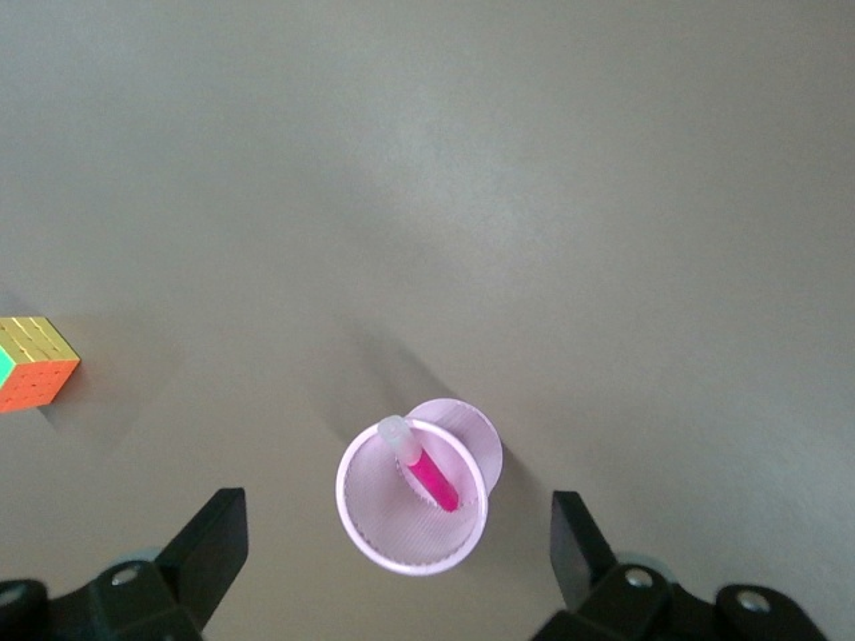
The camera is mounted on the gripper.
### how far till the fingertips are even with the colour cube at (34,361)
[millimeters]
269 millimeters

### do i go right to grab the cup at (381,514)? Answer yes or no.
No

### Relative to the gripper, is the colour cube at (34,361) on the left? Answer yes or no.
Yes

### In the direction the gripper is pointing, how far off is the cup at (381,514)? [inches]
6.4 inches

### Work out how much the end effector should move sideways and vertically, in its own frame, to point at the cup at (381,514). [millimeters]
22 millimeters left, 73 millimeters down

